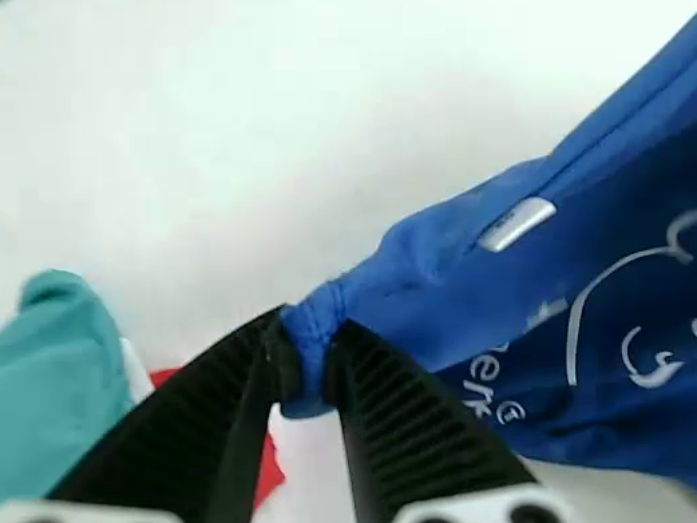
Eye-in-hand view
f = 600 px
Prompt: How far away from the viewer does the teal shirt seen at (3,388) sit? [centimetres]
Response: About 30 cm.

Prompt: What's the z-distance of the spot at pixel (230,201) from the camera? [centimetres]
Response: About 35 cm.

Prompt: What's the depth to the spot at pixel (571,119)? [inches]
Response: About 12 in.

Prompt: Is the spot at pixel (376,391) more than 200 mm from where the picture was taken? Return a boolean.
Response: False

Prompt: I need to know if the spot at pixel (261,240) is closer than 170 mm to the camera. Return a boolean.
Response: False

